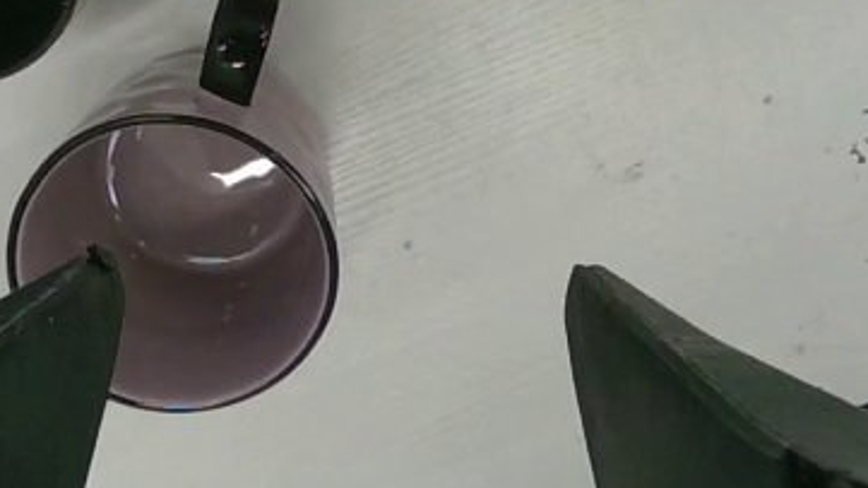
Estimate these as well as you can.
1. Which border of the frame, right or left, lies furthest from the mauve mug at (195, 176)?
right
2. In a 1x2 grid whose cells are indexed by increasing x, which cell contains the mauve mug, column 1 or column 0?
column 0
